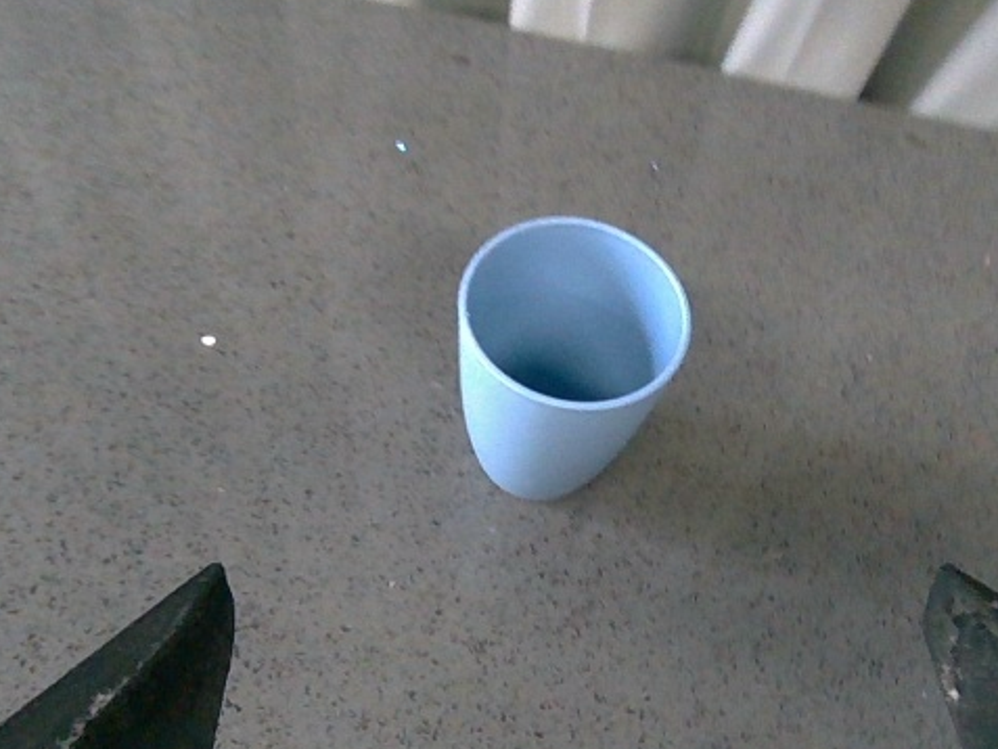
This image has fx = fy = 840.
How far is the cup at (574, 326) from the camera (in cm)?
31.7
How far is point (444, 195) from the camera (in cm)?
44.1
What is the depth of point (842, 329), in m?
0.413
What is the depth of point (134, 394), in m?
0.365
